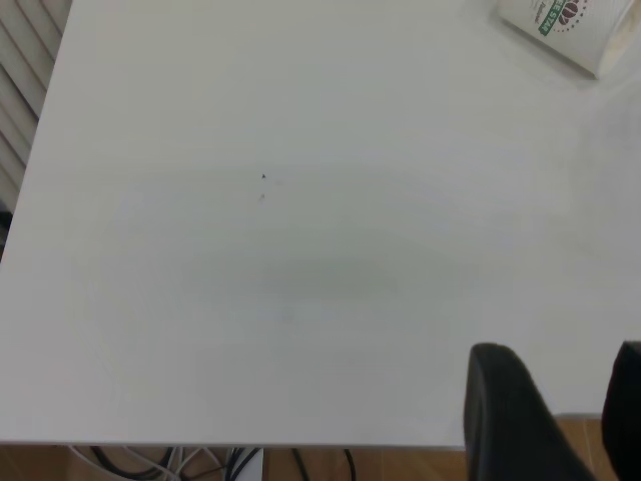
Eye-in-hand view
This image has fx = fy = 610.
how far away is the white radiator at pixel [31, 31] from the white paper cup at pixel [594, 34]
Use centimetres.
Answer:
67.8 centimetres.
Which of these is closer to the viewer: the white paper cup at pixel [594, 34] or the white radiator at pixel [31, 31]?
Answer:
The white paper cup.
